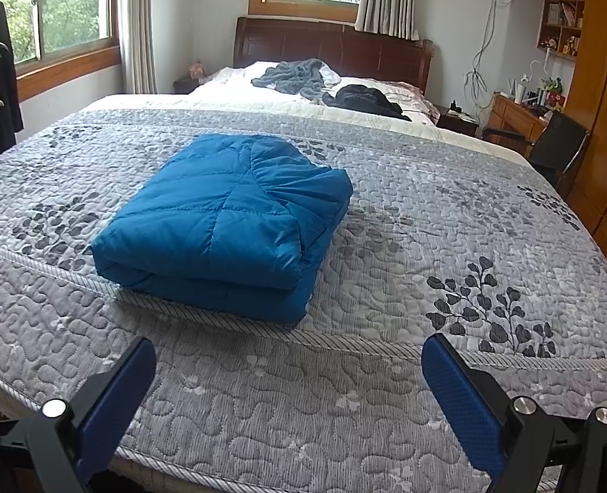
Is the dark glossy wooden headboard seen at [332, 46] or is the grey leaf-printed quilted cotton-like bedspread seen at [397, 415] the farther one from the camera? dark glossy wooden headboard
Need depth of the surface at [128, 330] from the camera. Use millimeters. 295
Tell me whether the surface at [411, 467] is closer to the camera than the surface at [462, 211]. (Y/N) Y
